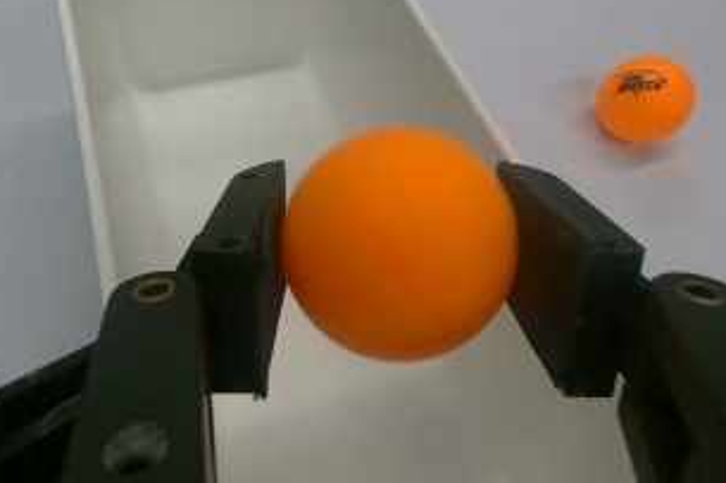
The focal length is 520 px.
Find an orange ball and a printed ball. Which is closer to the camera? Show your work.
Orange ball: at (401, 239), depth ≈ 7.9 cm
Printed ball: at (646, 98), depth ≈ 22.7 cm
Depths: 7.9 < 22.7
Closer to the camera: orange ball
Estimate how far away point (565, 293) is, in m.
0.077
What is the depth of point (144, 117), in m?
0.239
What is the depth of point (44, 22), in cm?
27.3
